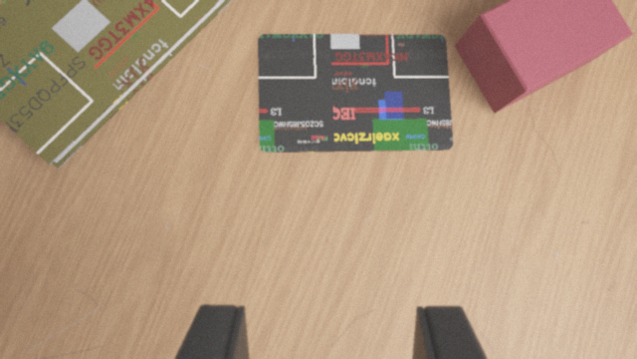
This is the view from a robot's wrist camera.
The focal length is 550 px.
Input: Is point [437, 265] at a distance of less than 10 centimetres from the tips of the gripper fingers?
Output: No.
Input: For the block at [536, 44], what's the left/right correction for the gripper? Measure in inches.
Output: right: 3.2
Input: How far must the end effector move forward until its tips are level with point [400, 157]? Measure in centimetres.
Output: 14.6
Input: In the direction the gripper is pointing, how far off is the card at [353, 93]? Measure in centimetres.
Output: 16.0
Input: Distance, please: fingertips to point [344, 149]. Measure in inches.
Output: 5.8
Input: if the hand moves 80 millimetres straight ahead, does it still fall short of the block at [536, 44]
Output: Yes.
